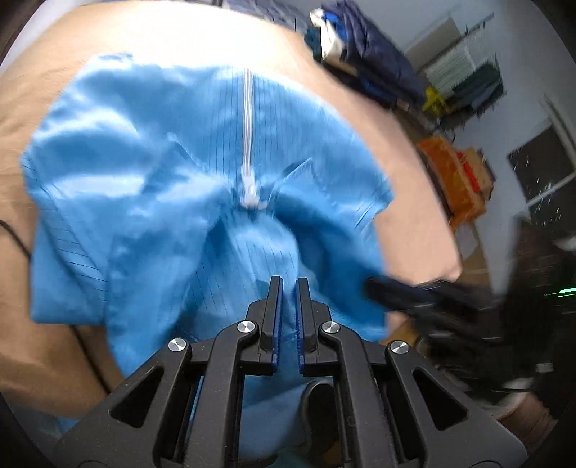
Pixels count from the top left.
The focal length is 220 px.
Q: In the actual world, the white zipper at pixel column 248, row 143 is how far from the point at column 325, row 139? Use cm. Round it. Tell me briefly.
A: Approximately 8 cm.
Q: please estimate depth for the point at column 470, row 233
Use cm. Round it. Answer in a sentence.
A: The point at column 470, row 233 sits about 209 cm away.
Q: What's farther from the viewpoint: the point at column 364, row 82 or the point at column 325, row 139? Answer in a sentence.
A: It would be the point at column 364, row 82.
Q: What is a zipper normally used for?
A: A zipper is normally used to fasten and unfasten two edges of fabric or other material.
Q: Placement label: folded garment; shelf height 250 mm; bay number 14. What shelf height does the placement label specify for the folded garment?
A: 250 mm
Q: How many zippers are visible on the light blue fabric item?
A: One zipper is visible on the light blue fabric item.
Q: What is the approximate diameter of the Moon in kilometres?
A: About 3,474 kilometres
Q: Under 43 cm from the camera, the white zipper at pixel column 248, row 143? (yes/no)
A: Yes.
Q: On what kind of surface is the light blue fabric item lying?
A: It is lying on a light brown, wood-toned tabletop.
